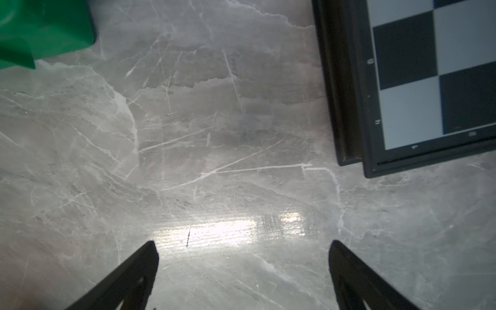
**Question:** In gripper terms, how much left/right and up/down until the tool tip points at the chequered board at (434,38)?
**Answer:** Right 11.4 cm; up 9.8 cm.

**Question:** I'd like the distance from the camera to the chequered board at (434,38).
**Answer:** 10.4 cm.

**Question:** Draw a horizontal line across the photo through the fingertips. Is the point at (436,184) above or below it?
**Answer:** Above.

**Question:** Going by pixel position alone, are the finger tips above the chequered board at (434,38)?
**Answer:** No.

